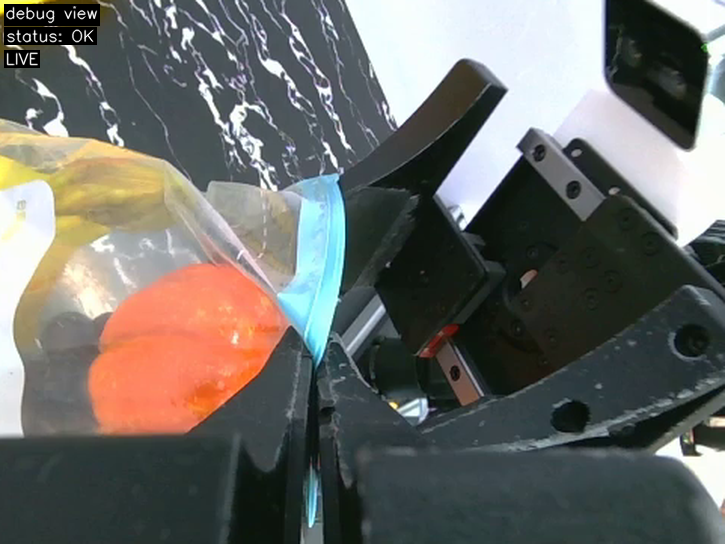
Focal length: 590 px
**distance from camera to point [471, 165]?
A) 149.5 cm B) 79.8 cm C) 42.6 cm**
B

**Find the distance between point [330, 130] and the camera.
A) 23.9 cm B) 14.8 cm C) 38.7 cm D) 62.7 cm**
D

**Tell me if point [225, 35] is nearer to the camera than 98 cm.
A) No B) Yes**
B

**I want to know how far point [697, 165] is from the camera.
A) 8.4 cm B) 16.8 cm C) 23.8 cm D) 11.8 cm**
B

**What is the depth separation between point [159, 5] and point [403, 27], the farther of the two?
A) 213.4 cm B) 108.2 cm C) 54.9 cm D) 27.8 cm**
D

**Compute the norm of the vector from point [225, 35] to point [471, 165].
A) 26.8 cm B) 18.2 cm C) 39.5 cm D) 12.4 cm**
C

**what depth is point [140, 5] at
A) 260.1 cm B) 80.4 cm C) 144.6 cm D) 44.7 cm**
D

